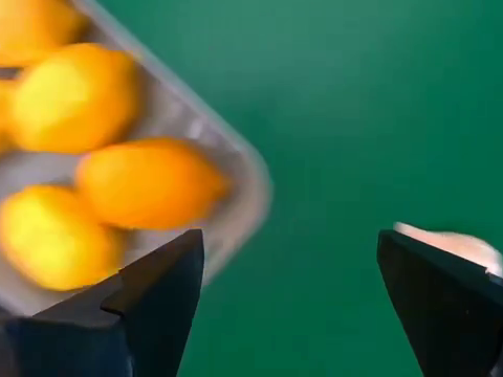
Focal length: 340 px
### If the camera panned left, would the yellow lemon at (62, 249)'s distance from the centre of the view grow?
no

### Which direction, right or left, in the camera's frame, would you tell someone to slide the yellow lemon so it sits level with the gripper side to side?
right

